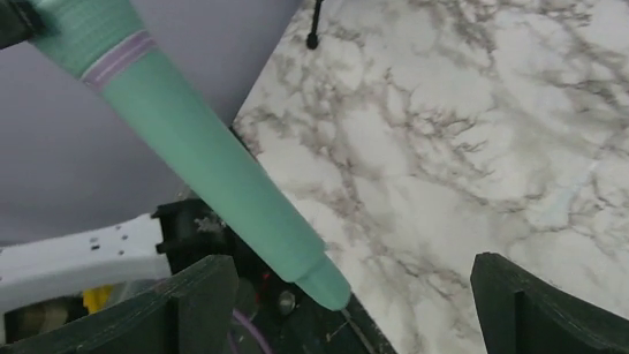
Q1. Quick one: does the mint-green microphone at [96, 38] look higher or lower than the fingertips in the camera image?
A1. higher

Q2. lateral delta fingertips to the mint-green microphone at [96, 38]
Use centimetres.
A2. 10.6 centimetres to the left

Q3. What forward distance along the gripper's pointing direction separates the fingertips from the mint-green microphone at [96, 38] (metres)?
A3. 0.089 metres

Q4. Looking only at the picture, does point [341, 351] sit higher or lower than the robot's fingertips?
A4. lower

